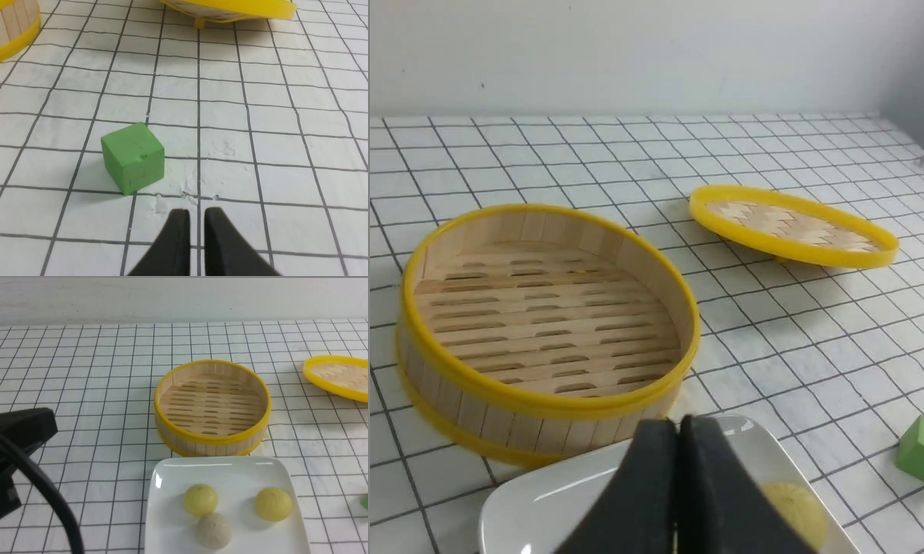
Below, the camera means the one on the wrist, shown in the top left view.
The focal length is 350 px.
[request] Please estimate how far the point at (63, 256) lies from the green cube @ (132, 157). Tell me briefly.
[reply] 77 millimetres
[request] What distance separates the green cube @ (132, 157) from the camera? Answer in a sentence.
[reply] The depth is 239 millimetres.
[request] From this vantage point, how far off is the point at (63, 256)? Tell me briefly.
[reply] 221 millimetres from the camera.
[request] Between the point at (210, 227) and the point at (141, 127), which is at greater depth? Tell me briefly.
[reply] Farther: the point at (141, 127)
